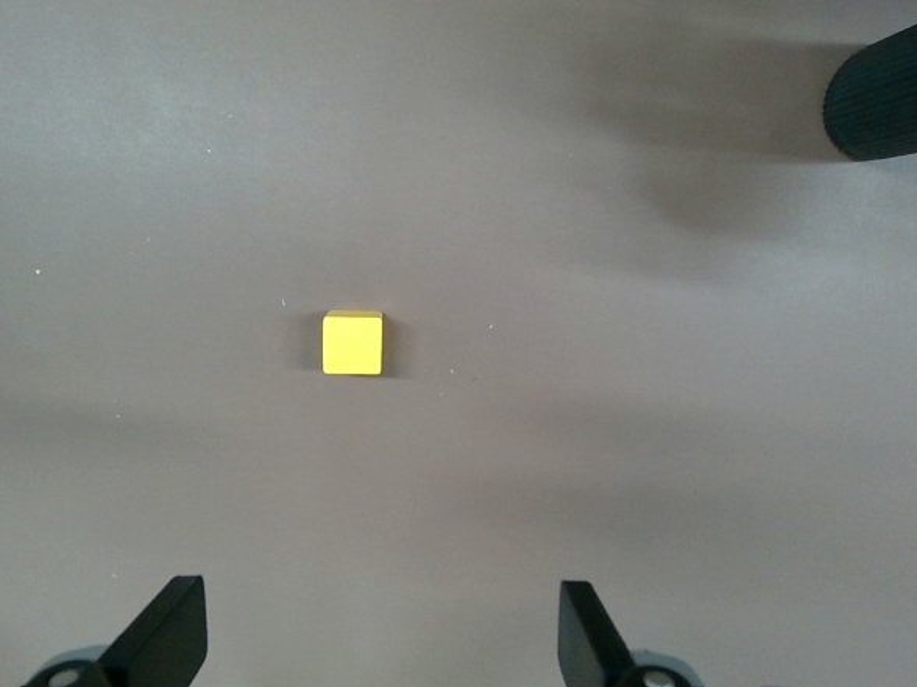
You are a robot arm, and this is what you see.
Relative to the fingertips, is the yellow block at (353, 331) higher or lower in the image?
In the image, the yellow block at (353, 331) appears higher than the fingertips.
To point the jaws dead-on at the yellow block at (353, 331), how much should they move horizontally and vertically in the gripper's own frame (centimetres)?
The gripper should go 4.9cm left and 5.7cm up.
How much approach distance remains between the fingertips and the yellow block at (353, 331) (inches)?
Close to 13.9in.
